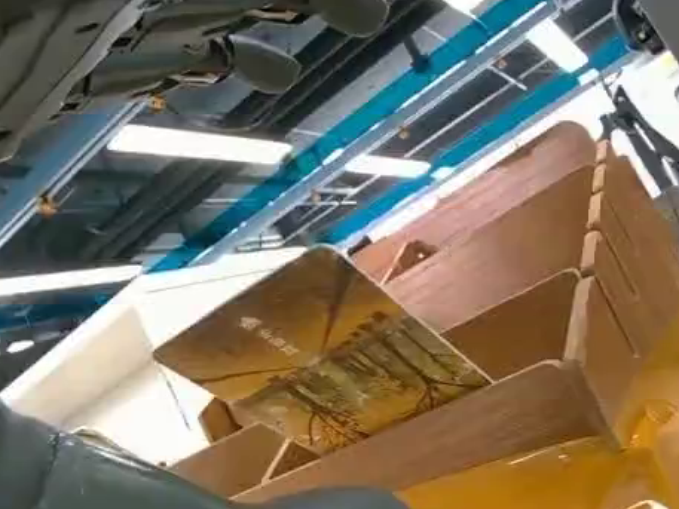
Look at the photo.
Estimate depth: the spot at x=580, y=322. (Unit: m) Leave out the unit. 0.129
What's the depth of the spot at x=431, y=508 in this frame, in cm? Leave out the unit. 14.2
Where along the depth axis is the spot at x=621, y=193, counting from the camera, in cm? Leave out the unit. 19.9
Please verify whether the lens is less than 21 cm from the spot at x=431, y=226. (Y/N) N
